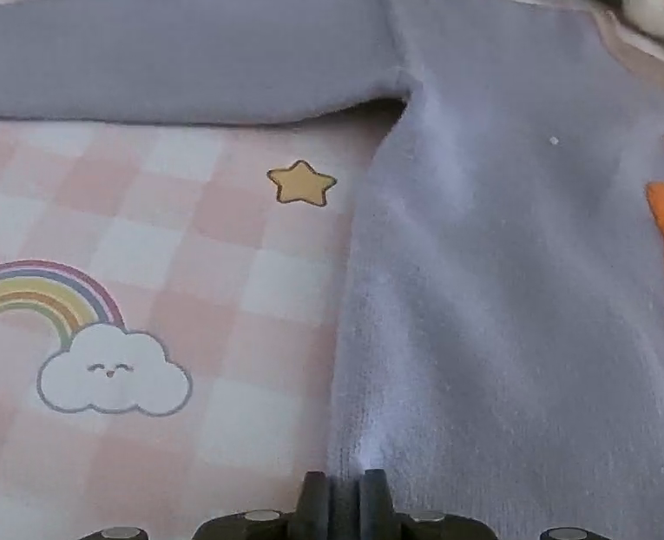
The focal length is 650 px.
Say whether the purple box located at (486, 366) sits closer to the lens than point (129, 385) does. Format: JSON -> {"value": null}
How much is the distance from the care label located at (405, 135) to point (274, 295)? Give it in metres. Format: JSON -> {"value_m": null}
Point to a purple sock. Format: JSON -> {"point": null}
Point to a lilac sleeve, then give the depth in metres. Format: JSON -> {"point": [88, 61], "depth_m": 0.275}
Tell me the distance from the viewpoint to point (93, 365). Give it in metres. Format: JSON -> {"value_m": 0.178}
